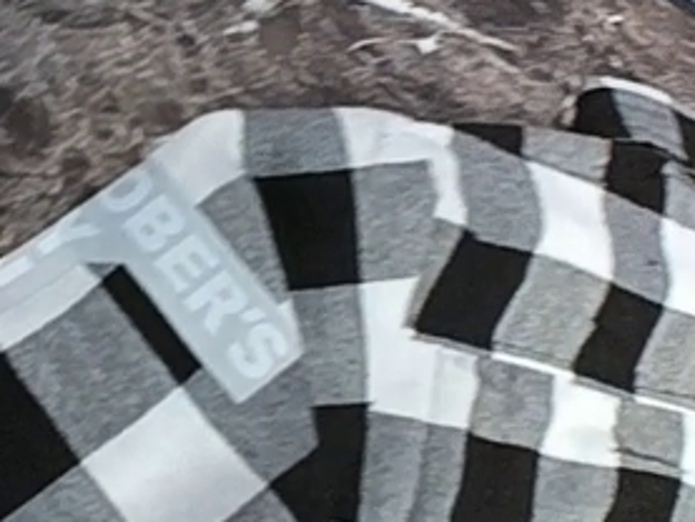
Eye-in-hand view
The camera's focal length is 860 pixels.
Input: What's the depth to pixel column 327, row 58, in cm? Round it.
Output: About 31 centimetres.
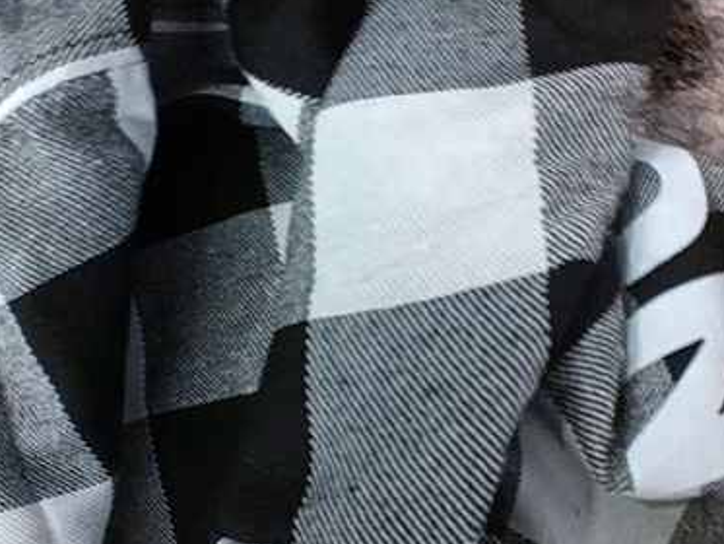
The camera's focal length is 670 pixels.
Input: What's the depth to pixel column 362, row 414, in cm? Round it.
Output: About 10 centimetres.
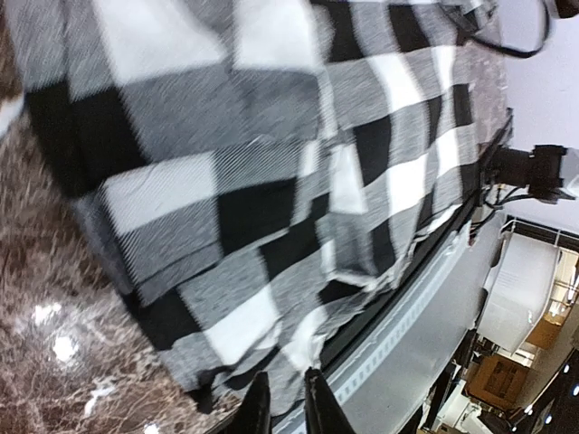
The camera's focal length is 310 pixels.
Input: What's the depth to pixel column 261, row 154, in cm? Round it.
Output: About 12 centimetres.
